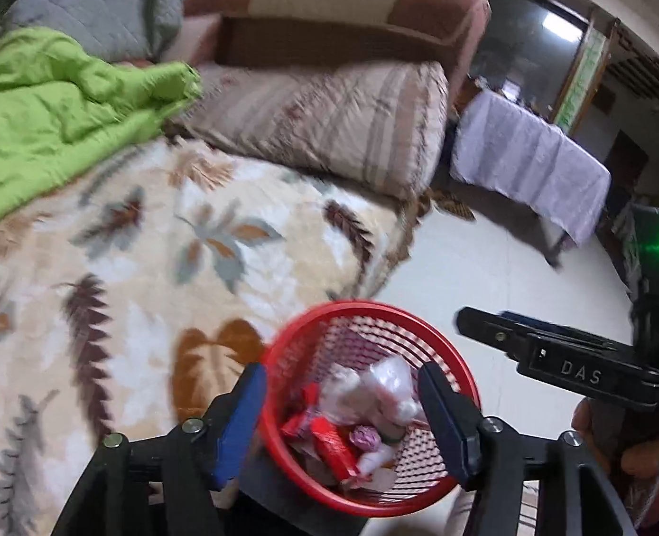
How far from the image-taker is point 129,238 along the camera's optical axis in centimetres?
30.9

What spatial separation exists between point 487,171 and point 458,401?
74.18 inches

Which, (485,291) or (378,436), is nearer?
(378,436)

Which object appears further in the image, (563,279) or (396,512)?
(563,279)

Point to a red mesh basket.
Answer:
(459,383)

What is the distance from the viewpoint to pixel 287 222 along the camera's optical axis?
15.18 inches

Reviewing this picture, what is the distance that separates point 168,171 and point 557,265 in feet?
7.198

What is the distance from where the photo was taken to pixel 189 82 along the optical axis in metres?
0.523

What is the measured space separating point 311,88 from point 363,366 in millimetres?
565

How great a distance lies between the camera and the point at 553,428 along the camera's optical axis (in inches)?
26.60

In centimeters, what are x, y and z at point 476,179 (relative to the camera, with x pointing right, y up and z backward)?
(90.4, 56.8, -160.2)

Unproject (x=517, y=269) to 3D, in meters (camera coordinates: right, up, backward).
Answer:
(1.025, 0.010, -1.361)

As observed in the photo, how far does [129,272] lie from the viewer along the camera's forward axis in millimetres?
265

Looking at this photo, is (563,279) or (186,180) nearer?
(186,180)

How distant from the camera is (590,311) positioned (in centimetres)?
129.3

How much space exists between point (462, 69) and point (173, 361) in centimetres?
79.2

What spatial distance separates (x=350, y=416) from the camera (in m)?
0.272

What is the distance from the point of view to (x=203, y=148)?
508mm
